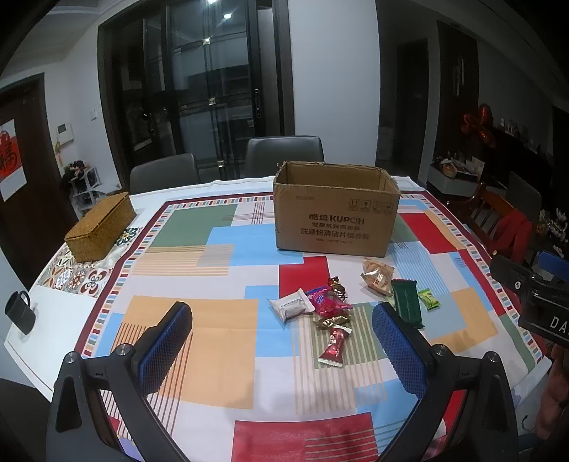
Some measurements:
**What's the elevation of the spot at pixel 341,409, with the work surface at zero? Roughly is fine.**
~0 in

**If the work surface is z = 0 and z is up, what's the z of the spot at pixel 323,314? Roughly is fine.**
~1 in

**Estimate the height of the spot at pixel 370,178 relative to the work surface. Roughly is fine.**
~5 in

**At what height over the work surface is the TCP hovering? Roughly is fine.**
~8 in

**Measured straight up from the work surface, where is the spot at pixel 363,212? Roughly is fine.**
~4 in

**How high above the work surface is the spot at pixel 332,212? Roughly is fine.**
~4 in

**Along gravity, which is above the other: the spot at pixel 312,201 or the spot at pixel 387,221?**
the spot at pixel 312,201

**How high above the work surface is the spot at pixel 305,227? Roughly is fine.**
~3 in

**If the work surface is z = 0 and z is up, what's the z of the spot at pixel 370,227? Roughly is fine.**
~3 in

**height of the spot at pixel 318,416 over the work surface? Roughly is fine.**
~0 in

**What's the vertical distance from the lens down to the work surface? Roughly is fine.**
~12 in

